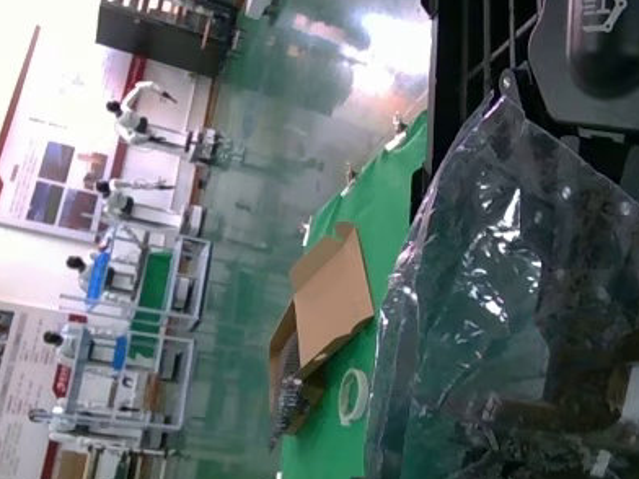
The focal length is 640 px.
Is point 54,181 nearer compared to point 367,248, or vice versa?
point 367,248

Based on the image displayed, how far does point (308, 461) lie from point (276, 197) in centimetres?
375.5

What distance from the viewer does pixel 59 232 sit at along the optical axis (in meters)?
7.19

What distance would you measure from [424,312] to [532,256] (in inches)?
1.37

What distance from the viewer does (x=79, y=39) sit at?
25.567ft

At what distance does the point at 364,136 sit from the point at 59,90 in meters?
5.43

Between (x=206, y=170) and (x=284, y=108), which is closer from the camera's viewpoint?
(x=284, y=108)

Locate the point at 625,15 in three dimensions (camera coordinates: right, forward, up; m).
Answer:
(0.095, 0.197, 0.070)

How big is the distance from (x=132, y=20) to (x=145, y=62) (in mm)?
597

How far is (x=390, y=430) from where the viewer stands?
6.47 inches

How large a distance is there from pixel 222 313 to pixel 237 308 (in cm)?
51.9

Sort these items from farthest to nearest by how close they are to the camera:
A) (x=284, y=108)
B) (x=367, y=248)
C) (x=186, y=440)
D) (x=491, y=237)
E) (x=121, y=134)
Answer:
(x=121, y=134), (x=186, y=440), (x=284, y=108), (x=367, y=248), (x=491, y=237)

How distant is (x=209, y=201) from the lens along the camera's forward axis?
7.21m

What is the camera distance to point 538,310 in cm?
17.6

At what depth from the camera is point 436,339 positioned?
0.17 metres

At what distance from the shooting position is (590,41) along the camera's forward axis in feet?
0.67

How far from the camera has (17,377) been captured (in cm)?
659.7

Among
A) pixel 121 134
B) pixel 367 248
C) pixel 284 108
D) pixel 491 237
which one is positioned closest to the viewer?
pixel 491 237

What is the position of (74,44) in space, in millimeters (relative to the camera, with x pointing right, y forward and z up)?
(-2904, 7759, 2305)

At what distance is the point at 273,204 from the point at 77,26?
4590 millimetres

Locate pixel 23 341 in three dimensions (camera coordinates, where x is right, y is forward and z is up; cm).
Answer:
(-306.8, 669.5, -106.1)

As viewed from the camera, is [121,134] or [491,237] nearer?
[491,237]

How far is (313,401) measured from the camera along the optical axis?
101.9cm
